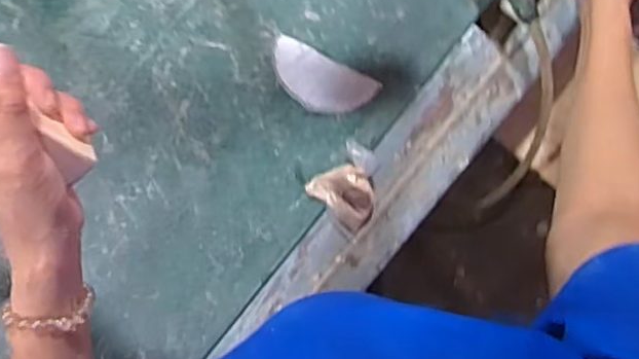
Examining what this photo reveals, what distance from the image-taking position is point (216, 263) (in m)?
0.682

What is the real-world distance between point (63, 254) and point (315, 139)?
1.150 feet

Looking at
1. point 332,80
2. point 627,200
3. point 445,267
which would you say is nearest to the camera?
point 627,200

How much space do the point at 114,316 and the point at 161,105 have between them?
22.9 cm

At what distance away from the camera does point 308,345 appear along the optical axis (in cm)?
34.3

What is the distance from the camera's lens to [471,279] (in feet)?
4.415

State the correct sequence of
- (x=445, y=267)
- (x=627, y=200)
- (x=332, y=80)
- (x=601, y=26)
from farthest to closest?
(x=445, y=267), (x=332, y=80), (x=601, y=26), (x=627, y=200)

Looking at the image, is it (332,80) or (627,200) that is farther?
(332,80)

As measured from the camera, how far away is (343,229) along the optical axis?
26.55 inches

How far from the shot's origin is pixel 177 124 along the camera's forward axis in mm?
688

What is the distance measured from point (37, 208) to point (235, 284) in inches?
13.80

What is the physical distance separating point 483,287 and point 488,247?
0.086m

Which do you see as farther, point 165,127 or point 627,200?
point 165,127

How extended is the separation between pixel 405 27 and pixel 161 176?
30.3 cm

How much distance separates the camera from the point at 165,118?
2.257 ft

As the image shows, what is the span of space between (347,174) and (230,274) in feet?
0.549

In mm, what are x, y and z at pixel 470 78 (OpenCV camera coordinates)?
(160, -107, 678)

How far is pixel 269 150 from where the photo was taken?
684mm

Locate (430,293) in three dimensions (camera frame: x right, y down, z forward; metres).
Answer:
(0.235, 0.241, 1.338)

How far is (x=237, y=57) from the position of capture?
2.251ft

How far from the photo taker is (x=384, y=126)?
0.680 meters

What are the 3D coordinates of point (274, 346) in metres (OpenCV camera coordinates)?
(-0.025, 0.093, 0.358)

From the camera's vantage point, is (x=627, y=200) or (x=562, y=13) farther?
(x=562, y=13)
